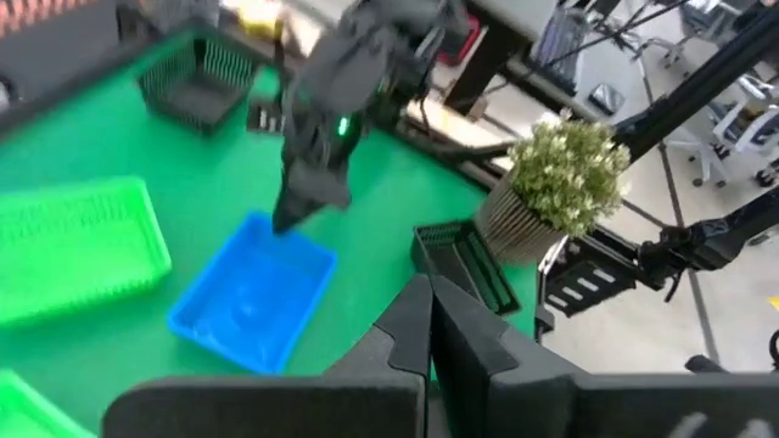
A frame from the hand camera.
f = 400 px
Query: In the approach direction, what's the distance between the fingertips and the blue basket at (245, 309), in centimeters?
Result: 27.6 cm or so.
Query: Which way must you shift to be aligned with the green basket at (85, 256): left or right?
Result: The answer is left.
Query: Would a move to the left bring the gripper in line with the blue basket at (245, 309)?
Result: yes
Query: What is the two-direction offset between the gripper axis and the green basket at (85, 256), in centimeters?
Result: Shift 32.8 cm left and 11.5 cm down.
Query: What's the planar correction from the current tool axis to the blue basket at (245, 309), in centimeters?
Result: Shift 17.3 cm left and 18.2 cm down.
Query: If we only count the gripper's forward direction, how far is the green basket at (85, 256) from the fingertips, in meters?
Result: 0.269 m along the approach axis.
